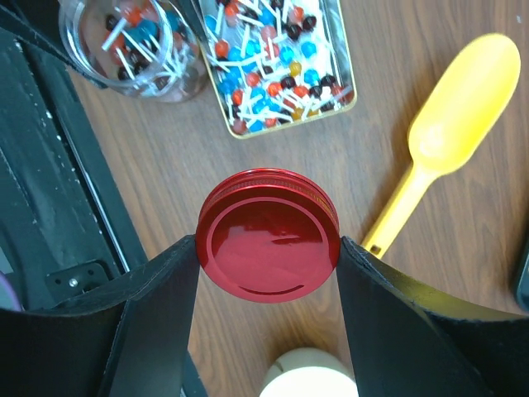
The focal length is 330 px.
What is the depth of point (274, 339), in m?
0.397
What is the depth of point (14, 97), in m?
0.319
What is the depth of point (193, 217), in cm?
35.6
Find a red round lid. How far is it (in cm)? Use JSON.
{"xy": [269, 236], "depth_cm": 13.6}
